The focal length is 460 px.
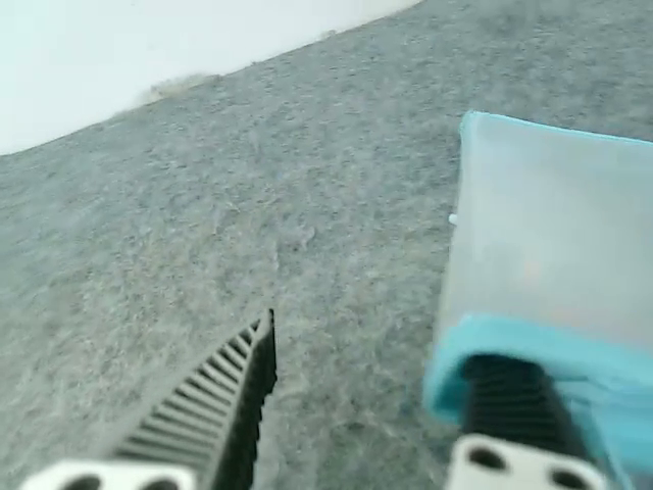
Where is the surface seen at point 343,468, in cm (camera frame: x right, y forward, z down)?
(0.7, 16.9, 8.2)

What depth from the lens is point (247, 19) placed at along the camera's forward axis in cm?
35.1

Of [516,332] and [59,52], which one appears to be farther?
[59,52]

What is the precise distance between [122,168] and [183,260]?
10.2 centimetres

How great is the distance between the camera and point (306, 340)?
201 millimetres

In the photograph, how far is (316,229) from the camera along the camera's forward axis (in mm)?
235

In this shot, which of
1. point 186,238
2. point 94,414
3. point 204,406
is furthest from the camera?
point 186,238

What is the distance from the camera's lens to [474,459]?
0.249 feet

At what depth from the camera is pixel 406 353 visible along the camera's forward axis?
0.619ft

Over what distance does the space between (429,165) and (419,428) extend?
0.438 ft

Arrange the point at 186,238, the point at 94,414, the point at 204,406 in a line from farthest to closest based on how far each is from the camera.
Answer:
the point at 186,238 > the point at 94,414 > the point at 204,406

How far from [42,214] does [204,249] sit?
0.125 m

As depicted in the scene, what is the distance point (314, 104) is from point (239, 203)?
8.8 cm

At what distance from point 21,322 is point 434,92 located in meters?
0.261

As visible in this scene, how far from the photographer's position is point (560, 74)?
0.263 meters

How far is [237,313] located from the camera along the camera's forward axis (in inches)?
8.48

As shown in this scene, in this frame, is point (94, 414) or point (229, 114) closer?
point (94, 414)

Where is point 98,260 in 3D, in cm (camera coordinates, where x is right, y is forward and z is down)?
(-12.4, 25.4, 1.0)

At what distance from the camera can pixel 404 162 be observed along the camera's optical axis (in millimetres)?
250

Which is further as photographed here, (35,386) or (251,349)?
(35,386)

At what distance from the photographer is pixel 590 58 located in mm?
265

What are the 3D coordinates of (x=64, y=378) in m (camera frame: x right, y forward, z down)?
(-0.120, 0.214, 0.063)

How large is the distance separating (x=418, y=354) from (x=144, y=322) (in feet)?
0.430
